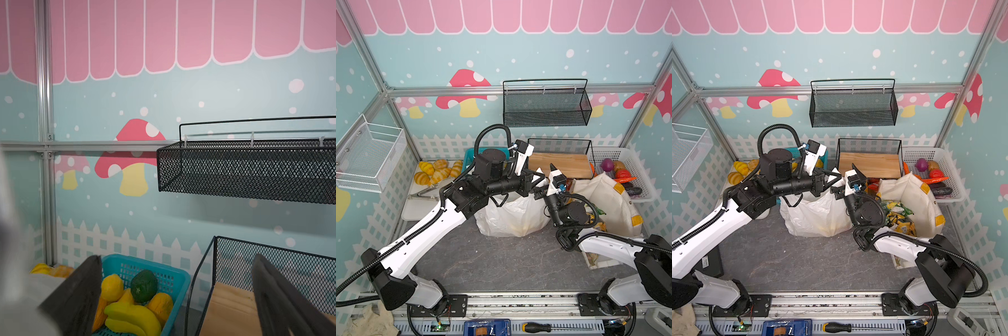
(1) depth of the dark green fruit at (143, 285)
Tell me briefly.
Solution: 18.8 in from the camera.
(2) depth of the teal basket at (174, 279)
Tell me briefly.
Solution: 19.8 in from the camera.
(3) depth of the surface at (306, 68)
Tell me briefly.
Solution: 16.4 in from the camera.
(4) depth of the surface at (160, 132)
Tell me briefly.
Solution: 22.5 in from the camera.
(5) depth of the surface at (141, 212)
Tell me briefly.
Solution: 24.2 in from the camera.
